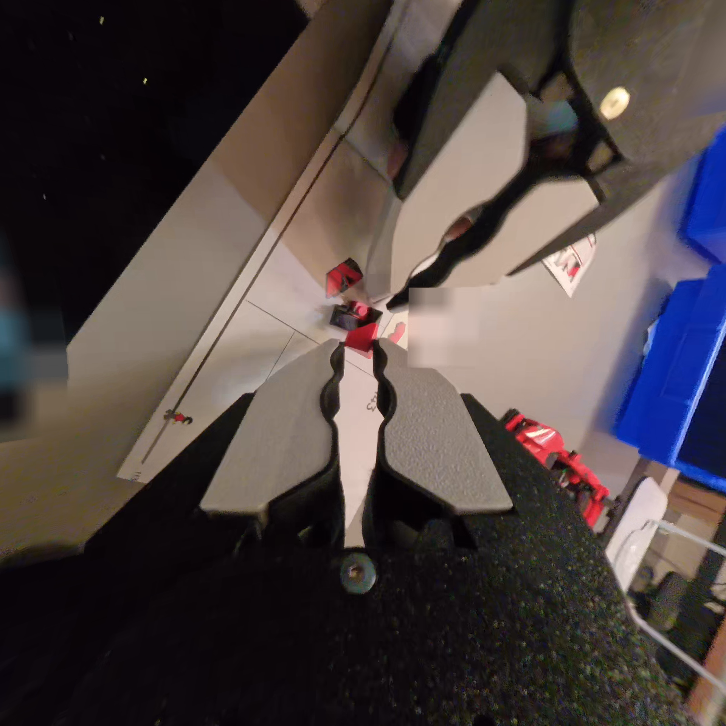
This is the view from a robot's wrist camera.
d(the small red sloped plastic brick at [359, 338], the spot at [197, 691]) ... 11.6 cm
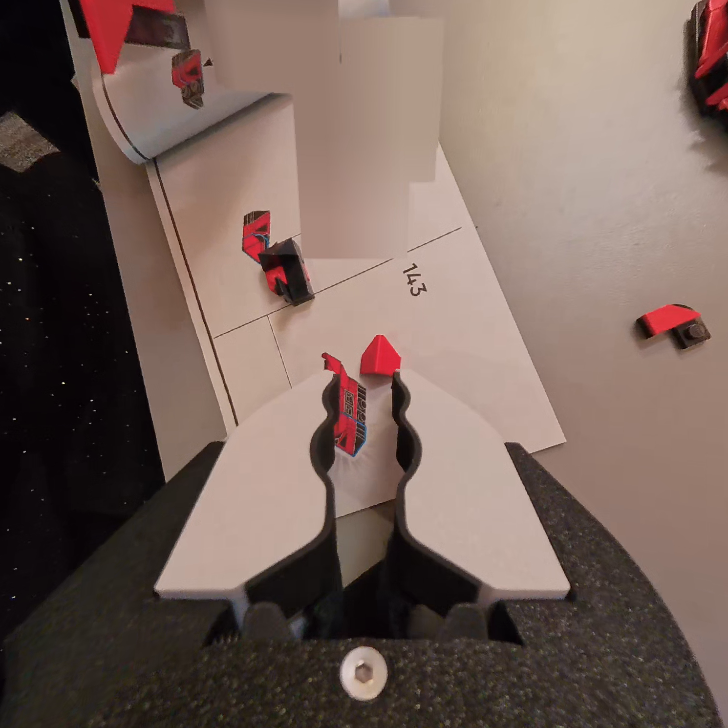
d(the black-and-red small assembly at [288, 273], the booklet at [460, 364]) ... 8.0 cm
